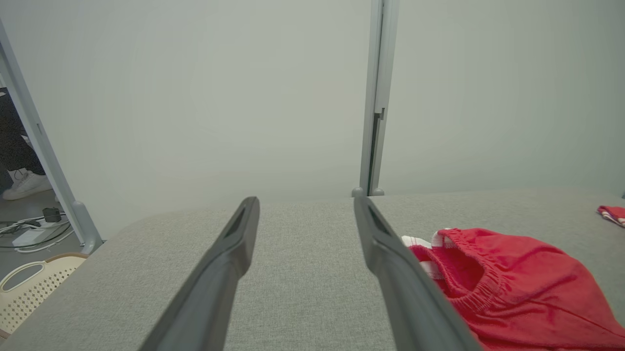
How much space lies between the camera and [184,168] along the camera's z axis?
30.25 inches

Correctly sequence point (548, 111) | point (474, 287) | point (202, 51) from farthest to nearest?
1. point (548, 111)
2. point (202, 51)
3. point (474, 287)

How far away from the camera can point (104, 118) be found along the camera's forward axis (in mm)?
687

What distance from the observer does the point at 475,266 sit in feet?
0.795

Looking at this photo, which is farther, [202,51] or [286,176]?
[286,176]

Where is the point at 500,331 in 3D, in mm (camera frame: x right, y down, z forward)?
(161, 128, 197)

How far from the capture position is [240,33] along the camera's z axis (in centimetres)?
62.1

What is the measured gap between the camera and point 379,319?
0.242m

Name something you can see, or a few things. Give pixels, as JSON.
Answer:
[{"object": "cream basket", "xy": [29, 288]}]

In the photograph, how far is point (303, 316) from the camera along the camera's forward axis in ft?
0.814

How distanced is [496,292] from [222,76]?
2.423 feet

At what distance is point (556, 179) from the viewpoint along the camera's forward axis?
0.836 metres

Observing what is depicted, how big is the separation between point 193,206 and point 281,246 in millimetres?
602

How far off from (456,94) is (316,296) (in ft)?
2.375

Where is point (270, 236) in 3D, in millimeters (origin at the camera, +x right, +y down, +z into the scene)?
(-69, 82, 376)

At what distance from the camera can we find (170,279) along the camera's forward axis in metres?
0.301

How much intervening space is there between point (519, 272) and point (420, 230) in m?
0.157

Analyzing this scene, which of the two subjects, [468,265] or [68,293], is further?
[68,293]
